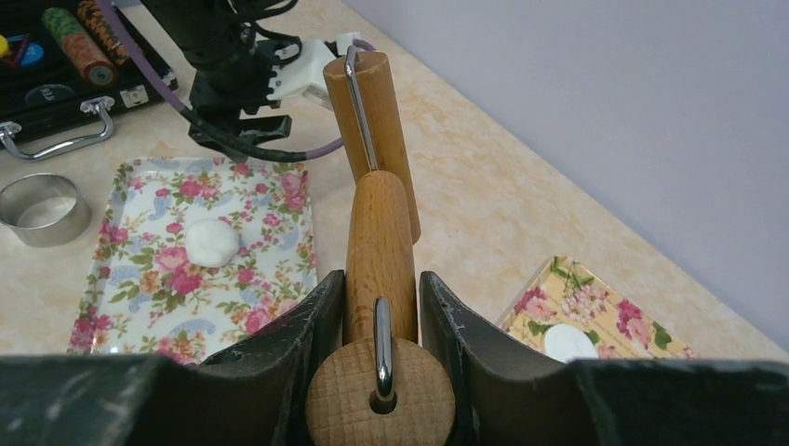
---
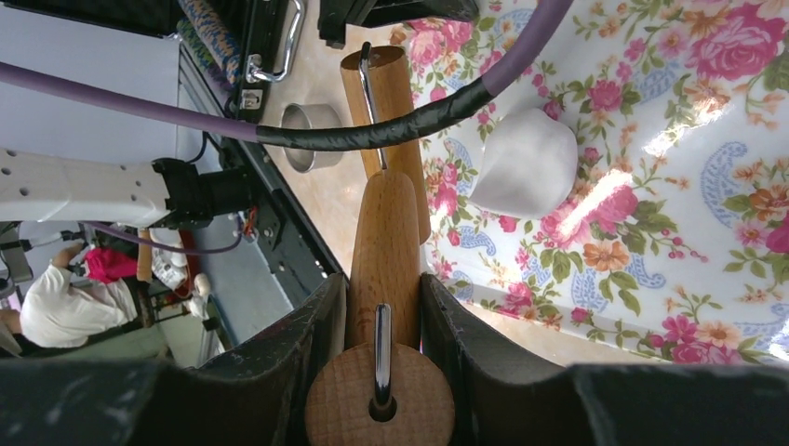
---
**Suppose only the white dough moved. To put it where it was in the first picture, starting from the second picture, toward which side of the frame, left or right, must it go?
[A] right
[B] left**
[B]

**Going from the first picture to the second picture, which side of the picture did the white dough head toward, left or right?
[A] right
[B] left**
[A]

